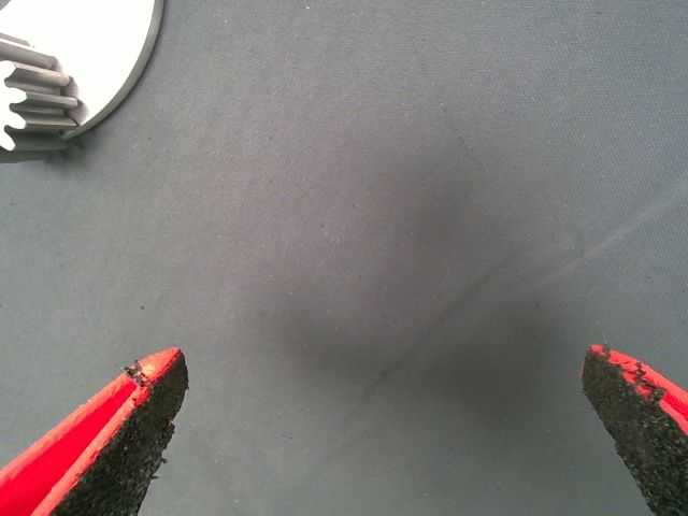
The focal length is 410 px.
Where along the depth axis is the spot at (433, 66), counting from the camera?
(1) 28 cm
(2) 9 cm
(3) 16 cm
(3) 16 cm
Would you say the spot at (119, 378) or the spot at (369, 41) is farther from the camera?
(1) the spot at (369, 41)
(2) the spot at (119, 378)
(1) the spot at (369, 41)
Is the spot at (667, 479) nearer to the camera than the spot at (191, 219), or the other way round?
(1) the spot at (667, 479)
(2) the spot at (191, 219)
(1) the spot at (667, 479)
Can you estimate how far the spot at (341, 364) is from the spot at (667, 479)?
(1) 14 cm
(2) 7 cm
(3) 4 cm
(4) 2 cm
(1) 14 cm
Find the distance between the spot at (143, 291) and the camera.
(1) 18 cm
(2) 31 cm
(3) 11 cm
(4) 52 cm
(1) 18 cm
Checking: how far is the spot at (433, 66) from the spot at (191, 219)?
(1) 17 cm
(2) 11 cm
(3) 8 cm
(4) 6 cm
(2) 11 cm
